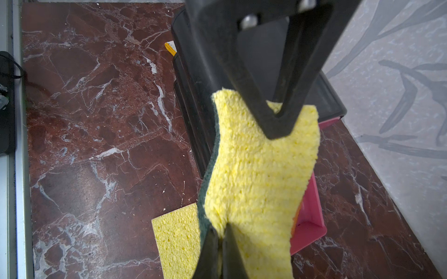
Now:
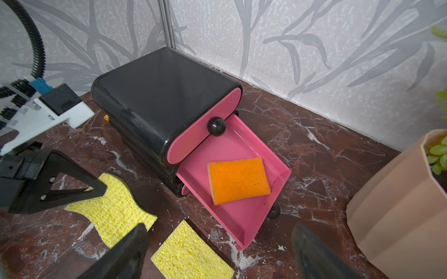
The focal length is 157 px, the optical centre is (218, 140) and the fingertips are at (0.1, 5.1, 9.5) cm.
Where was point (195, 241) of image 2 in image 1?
[197, 230]
